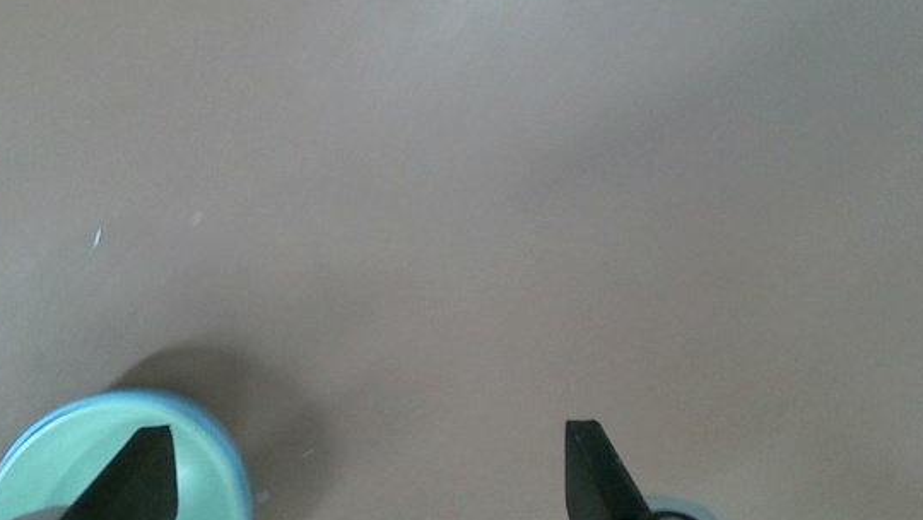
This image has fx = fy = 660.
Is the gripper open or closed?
Open

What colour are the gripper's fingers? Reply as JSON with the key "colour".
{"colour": "black"}

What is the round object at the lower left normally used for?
Holding food or other items

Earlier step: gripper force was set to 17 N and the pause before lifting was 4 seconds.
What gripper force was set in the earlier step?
17 N

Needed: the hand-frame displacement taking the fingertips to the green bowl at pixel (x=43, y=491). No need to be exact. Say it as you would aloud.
Left: eighteen centimetres, then down: eleven centimetres, then forward: sixteen centimetres.

